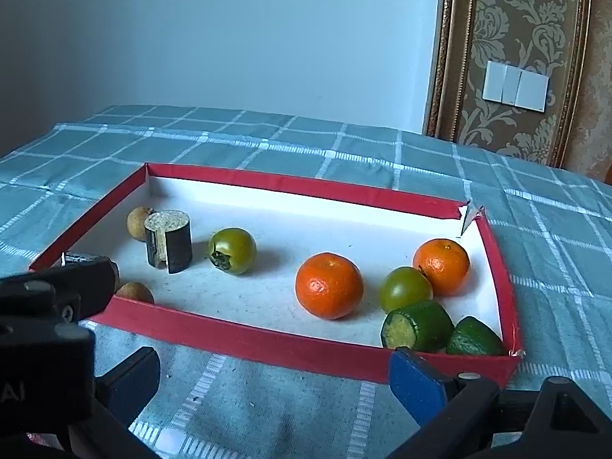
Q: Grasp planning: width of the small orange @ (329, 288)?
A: The real-world width of the small orange @ (329, 288) is close to 4.3 cm.
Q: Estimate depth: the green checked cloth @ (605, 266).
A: The distance between the lens and the green checked cloth @ (605, 266) is 33.9 cm.
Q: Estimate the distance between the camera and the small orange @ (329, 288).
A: The small orange @ (329, 288) lies at roughly 25.5 cm from the camera.
